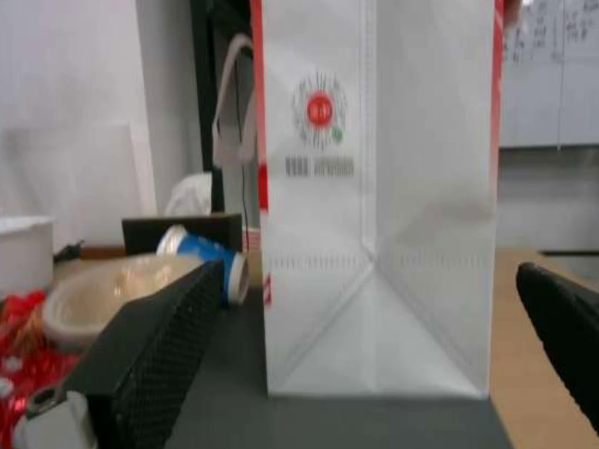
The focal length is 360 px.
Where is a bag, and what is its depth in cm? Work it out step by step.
Pixel: (374, 210)
Opposite edges: (268, 193), (496, 193)
Span in the image = 496 − 268 = 228 px
Physical span ≈ 18.0 cm
Depth = focal length × physical span / span in the image = 360 × 18.0 / 228 = 28.4 cm
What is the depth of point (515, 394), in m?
0.309
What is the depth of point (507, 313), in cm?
46.3
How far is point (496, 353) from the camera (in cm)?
37.2
